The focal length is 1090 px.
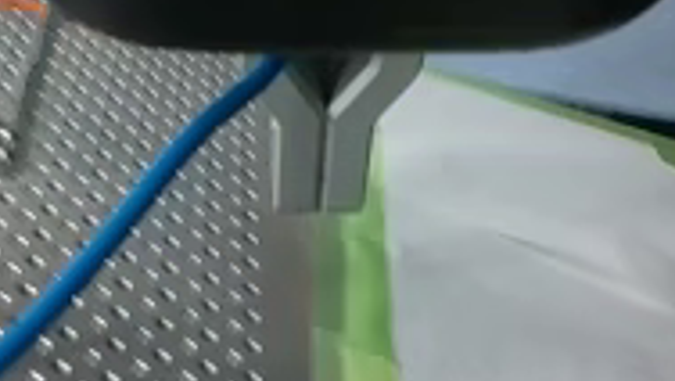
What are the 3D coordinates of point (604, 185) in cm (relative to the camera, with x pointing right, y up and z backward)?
(18.2, 0.4, -77.1)

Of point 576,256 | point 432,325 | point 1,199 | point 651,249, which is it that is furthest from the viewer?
point 651,249

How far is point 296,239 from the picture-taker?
557 mm

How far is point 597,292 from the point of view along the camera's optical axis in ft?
2.110

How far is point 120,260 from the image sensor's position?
48.7 cm

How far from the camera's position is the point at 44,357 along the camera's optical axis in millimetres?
421

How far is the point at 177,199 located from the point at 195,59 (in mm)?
162

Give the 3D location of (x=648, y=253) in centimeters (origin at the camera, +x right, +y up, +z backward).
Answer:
(19.7, -3.9, -72.3)

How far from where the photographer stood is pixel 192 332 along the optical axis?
0.467 metres

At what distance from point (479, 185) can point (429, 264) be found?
119 millimetres

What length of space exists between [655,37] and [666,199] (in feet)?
0.693

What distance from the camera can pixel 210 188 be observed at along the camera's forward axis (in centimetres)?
56.6

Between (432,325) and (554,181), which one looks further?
(554,181)

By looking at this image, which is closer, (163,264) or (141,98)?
(163,264)

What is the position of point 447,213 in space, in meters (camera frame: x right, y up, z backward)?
(0.063, -0.013, -0.645)

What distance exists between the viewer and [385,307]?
54.0 cm

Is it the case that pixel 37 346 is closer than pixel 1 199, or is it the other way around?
pixel 37 346

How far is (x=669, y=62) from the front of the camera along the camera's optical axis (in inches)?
36.86

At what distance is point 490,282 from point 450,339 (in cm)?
7.2

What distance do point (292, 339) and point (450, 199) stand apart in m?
0.205

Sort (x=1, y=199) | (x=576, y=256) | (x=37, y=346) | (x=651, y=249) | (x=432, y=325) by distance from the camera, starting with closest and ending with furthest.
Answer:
(x=37, y=346) < (x=1, y=199) < (x=432, y=325) < (x=576, y=256) < (x=651, y=249)

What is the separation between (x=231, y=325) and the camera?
484 millimetres

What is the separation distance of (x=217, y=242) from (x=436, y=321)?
0.115 m
